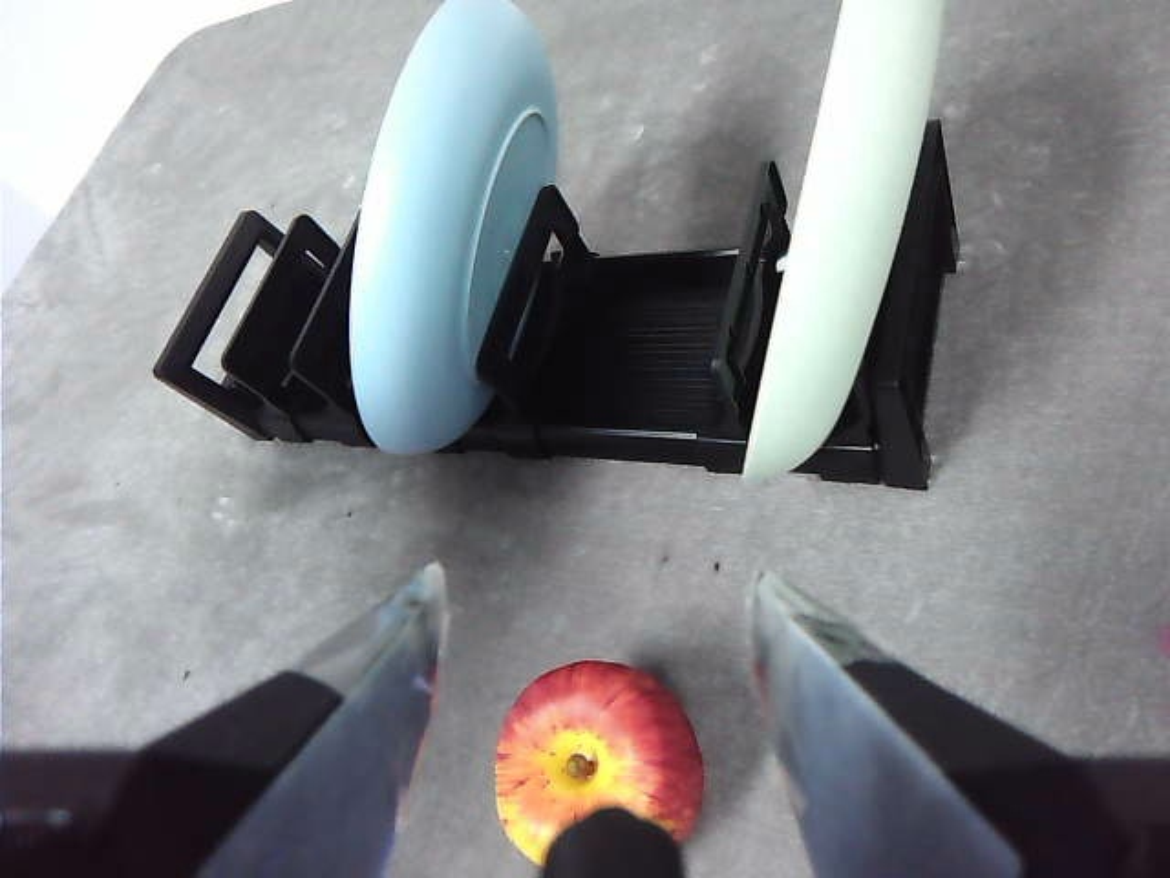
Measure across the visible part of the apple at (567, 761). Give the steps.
Real span ≈ 6.9 cm
Edges: (496, 773), (694, 740)
Span in pixels = √((694 - 496)² + (773 - 740)²) = 201 px
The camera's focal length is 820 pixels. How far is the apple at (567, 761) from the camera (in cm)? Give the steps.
Depth = focal length × real span / span in pixels = 820 × 6.9 / 201 = 28.1 cm
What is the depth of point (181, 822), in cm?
6.1
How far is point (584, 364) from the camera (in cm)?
43.0
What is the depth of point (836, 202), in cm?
20.1
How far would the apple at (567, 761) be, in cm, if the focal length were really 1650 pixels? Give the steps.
Depth = focal length × real span / span in pixels = 1650 × 6.9 / 201 = 56.6 cm
